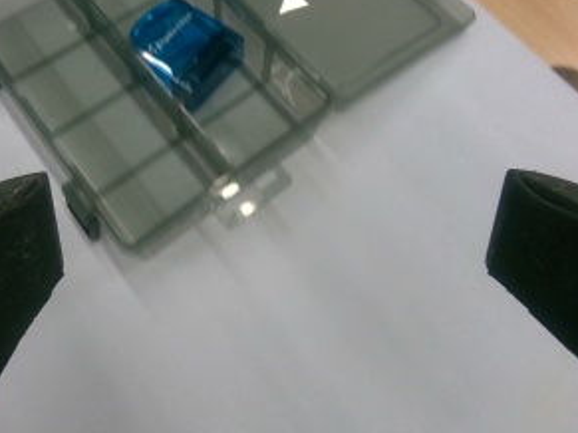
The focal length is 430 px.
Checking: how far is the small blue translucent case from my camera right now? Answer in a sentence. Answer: In this image, the depth of the small blue translucent case is roughly 24.9 cm.
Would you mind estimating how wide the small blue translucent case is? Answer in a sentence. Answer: To fit around the small blue translucent case, the fingers should spread 5.9 cm.
